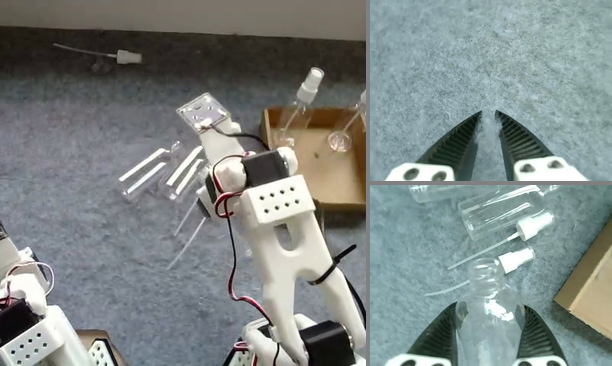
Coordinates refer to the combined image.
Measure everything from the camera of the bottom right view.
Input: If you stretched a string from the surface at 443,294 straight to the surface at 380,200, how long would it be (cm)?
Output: about 13.3 centimetres
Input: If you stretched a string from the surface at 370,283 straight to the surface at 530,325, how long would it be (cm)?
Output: about 21.1 centimetres
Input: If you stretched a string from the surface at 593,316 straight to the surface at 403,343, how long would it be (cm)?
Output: about 25.8 centimetres
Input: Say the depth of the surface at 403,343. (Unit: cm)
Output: about 22.9 centimetres
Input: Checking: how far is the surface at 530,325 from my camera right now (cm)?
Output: about 10.1 centimetres
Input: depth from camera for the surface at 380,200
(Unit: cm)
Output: about 19.8 centimetres
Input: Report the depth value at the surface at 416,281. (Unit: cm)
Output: about 21.7 centimetres
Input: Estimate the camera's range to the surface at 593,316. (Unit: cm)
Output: about 23.1 centimetres
